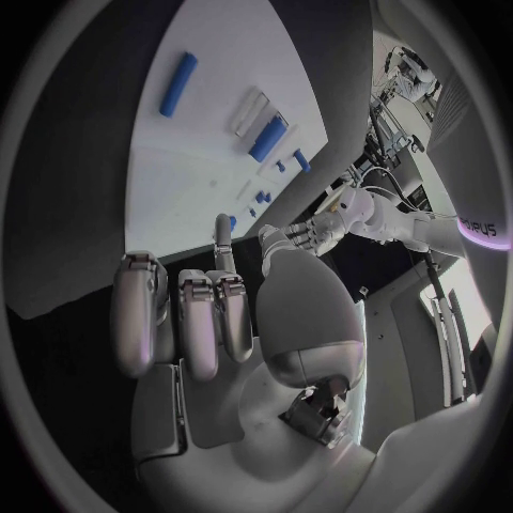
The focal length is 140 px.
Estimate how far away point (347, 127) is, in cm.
30.1
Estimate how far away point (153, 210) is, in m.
0.18
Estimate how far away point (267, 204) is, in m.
0.43
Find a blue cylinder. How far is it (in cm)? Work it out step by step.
Pixel: (275, 128)
Edges: (253, 157), (282, 119)
Span in the image = sqrt((282 - 253)^2 + (157 - 119)^2) = 48 px
Real span: about 6.0 cm
Distance from the camera = focal length * real span / span in the image = 140 * 6.0 / 48 = 17.5 cm
